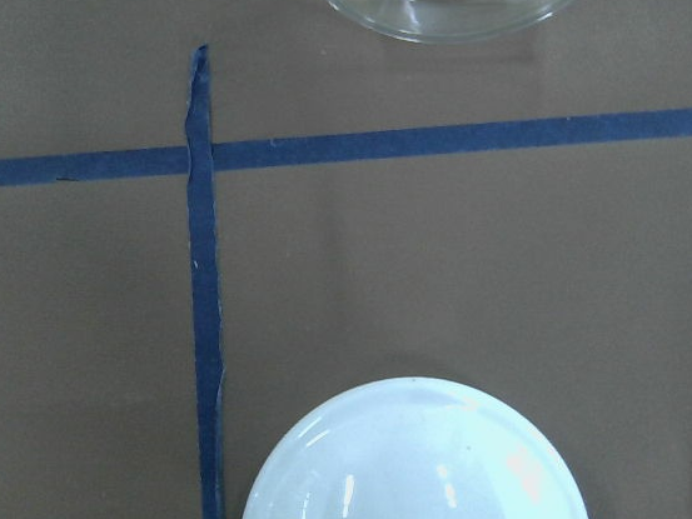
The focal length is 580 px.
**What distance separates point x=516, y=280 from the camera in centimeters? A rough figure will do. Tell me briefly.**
20 cm.

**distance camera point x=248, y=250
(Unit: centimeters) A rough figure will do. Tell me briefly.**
I'd say 20 cm.

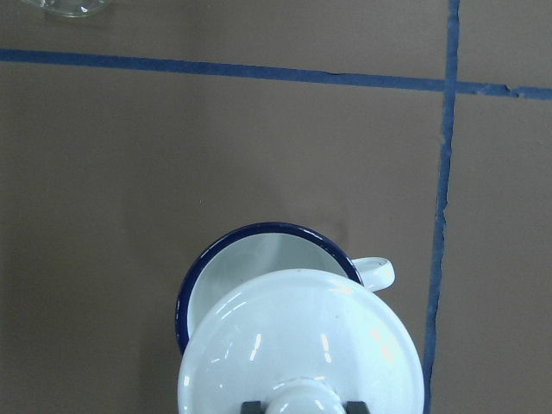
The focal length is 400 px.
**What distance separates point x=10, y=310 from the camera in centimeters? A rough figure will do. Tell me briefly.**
33 cm.

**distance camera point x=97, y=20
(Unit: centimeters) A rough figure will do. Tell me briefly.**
I'd say 32 cm.

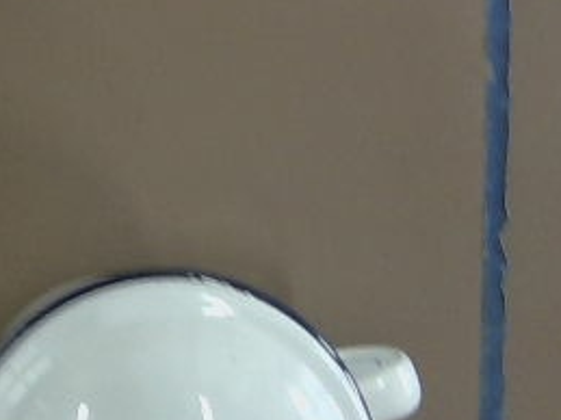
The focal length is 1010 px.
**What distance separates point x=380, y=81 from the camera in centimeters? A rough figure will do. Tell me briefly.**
38 cm.

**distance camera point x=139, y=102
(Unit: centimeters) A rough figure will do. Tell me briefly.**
I'd say 36 cm.

